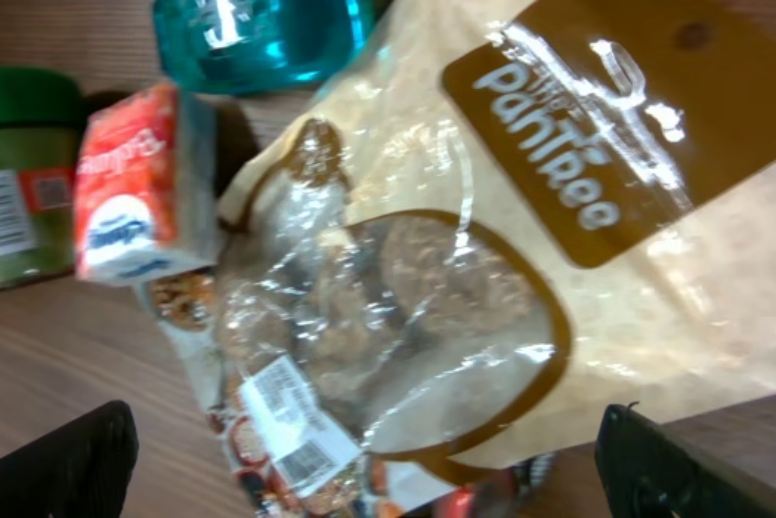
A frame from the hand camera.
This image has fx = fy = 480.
Question: If the end effector travels 50 mm straight along where it's pointed, does it stop short of the red-and-white packet? (yes/no)
Answer: yes

Question: Quick one: in the hand's frame, is the red-and-white packet up or down from the tool line, and how far?
Answer: Nudge it 12 mm up.

Question: sideways offset the red-and-white packet vs gripper
Answer: It's 79 mm to the left.

